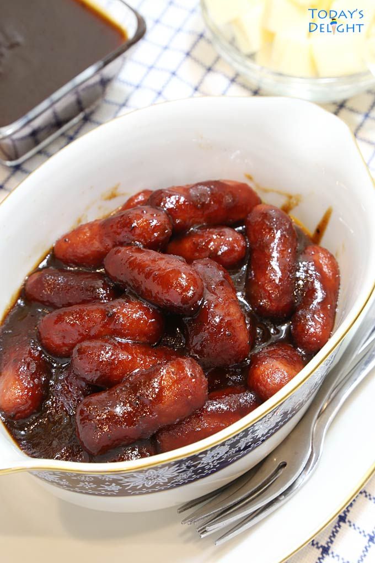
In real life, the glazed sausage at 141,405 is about 0.046 m long.
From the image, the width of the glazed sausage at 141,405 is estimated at 0.020 m.
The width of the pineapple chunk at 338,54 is 0.024 m.
